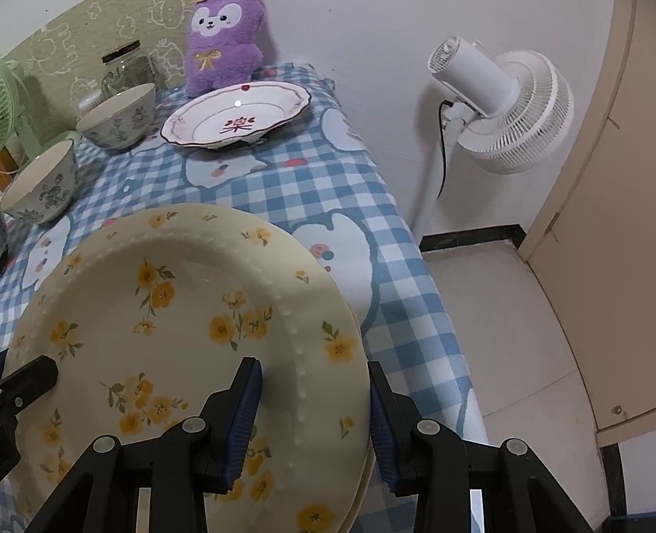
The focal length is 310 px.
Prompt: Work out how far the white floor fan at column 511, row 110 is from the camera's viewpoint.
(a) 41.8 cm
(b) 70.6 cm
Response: a

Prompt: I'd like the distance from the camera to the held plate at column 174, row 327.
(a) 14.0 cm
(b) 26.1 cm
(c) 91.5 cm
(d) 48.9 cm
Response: a

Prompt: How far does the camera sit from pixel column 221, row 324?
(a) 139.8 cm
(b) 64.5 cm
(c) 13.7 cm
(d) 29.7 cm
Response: c

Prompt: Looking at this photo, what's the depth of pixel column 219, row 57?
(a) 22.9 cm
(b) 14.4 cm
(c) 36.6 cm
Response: c

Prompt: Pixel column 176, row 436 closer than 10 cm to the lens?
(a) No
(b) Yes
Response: b

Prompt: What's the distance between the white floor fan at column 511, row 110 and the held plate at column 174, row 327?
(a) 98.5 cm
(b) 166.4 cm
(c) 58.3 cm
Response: c

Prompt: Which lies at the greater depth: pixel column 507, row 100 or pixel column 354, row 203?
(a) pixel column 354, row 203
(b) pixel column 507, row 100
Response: b

